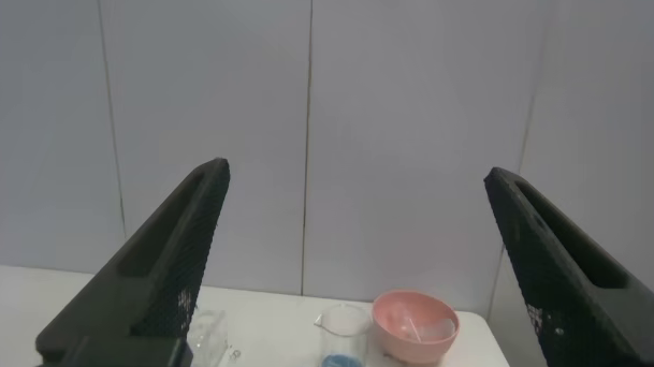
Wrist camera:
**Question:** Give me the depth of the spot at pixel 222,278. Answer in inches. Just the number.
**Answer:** 30.4

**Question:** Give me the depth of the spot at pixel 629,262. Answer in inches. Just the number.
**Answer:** 26.4

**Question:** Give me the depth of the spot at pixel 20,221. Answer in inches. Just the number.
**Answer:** 31.0

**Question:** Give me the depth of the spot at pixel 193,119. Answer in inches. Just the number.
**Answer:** 27.0

